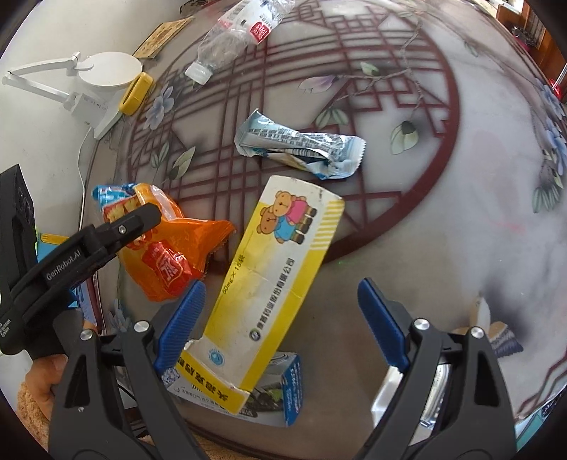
Find the depth of the point at (450,291). Answer in m.
Approximately 0.108 m.
Compare the depth of the point at (258,101) and the point at (250,117); which is closer to the camera?
Going with the point at (250,117).
Which is nearest the camera out of the point at (129,171) and the point at (354,402)?
That's the point at (354,402).
